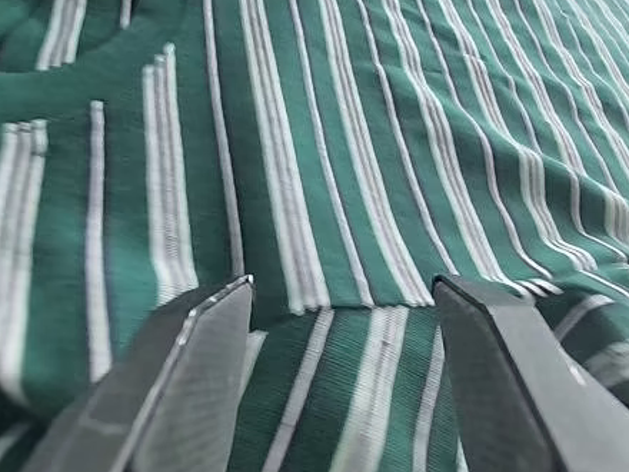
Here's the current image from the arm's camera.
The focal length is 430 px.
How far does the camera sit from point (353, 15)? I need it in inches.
9.1 in

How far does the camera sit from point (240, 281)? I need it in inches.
3.6 in

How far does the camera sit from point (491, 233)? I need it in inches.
6.9 in

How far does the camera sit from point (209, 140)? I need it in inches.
6.3 in

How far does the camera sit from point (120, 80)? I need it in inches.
6.5 in

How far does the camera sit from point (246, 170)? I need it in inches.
6.1 in

